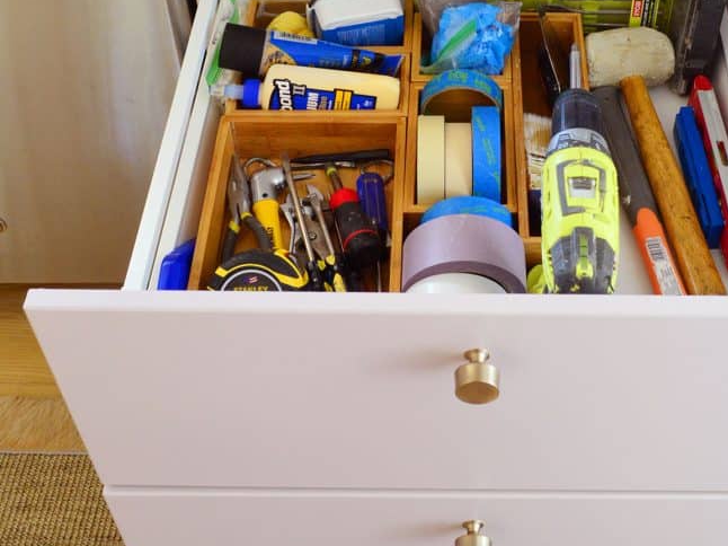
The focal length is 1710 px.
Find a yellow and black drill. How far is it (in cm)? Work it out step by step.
Pixel: (579, 201)
Edges: (573, 80), (582, 290)
Size in the image = sqrt((582 - 573)^2 + (290 - 80)^2) = 210 px
Actual size ≈ 15.0 cm
Depth = focal length * actual size / size in the image = 1710 * 15.0 / 210 = 122.1 cm
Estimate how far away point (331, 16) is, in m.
1.421
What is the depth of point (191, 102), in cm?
134.3
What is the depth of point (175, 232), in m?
1.268
